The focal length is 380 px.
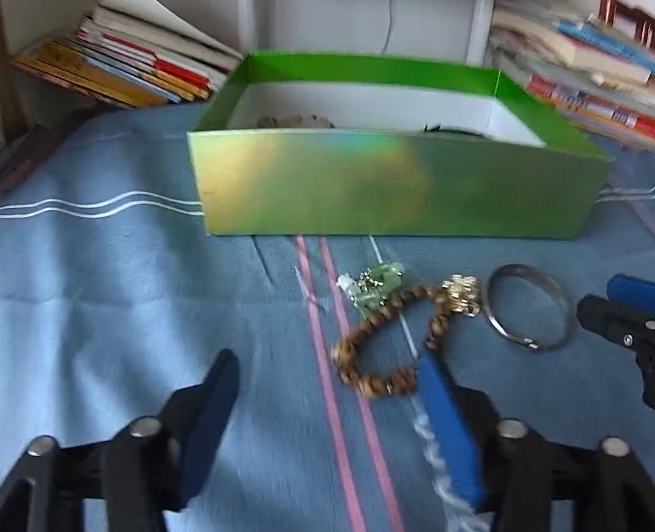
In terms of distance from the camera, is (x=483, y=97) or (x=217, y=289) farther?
(x=483, y=97)

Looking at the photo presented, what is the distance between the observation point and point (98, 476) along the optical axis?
2.40 inches

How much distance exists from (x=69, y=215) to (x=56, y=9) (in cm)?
42.3

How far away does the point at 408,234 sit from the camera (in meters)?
0.238

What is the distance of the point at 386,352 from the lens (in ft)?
0.586

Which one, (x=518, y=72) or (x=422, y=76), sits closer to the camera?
(x=422, y=76)

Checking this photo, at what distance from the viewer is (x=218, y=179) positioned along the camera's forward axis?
0.204 metres

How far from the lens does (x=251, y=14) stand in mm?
409

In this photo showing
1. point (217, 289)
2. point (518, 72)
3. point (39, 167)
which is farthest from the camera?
point (518, 72)

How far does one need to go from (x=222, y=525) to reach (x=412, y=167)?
0.651 ft

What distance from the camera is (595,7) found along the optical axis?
0.463 m

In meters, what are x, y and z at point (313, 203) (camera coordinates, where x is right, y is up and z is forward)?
(-0.008, 0.037, 0.219)

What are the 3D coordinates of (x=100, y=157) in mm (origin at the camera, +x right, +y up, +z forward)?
(-224, 106, 309)

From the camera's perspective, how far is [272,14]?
469 mm

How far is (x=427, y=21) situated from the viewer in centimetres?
49.5

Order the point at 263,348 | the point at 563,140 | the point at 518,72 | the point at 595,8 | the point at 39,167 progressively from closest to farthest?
the point at 263,348, the point at 563,140, the point at 39,167, the point at 518,72, the point at 595,8

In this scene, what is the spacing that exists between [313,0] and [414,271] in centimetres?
47.5

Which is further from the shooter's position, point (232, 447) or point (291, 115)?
point (291, 115)

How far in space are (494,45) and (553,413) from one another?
1.717 feet

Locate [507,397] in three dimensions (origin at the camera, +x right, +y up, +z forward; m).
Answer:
(0.087, -0.064, 0.159)

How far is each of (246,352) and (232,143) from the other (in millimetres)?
108

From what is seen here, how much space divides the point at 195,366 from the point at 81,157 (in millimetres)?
287

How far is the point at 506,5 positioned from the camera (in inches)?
15.48
